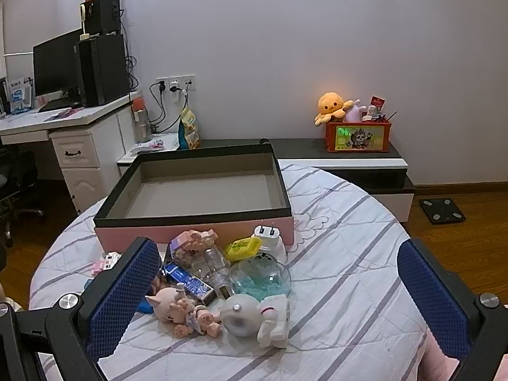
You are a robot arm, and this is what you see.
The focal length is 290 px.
- Depth-wise, which is further back, the white toy at (275, 307) or the box at (370, 136)?
= box
- I'm about to grab the box at (370, 136). How wide is it (inches)? Number only.
= 5.9
